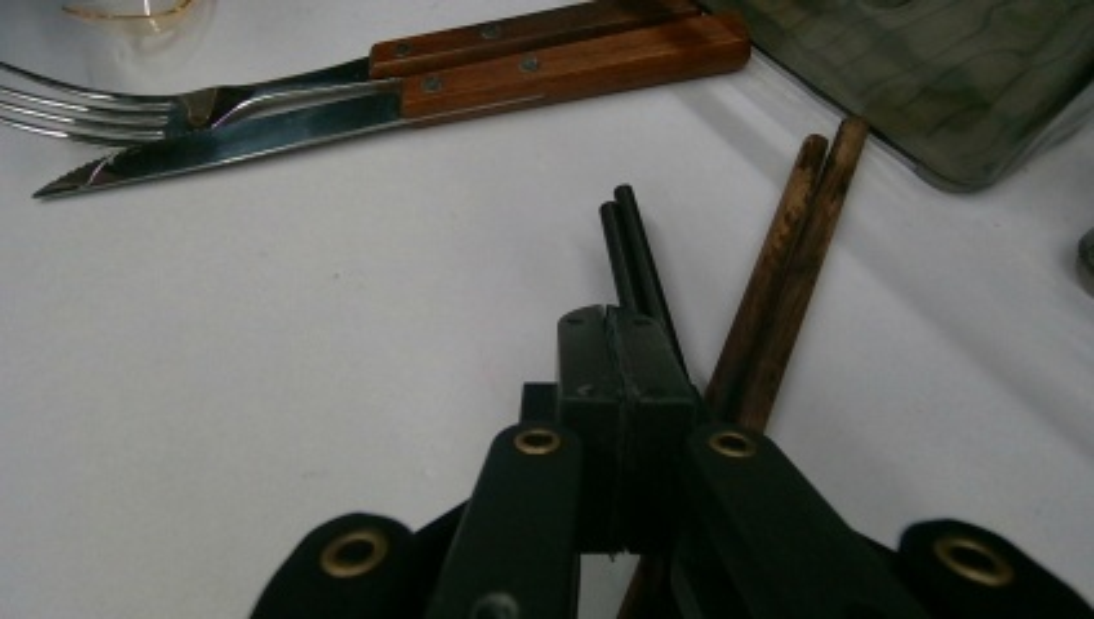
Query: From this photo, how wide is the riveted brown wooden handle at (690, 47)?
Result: 15 mm
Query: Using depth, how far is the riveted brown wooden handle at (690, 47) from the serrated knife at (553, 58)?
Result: 37 mm
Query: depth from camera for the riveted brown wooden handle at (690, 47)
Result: 152 mm
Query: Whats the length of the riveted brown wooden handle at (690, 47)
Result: 95 mm
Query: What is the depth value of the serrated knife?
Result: 155 mm
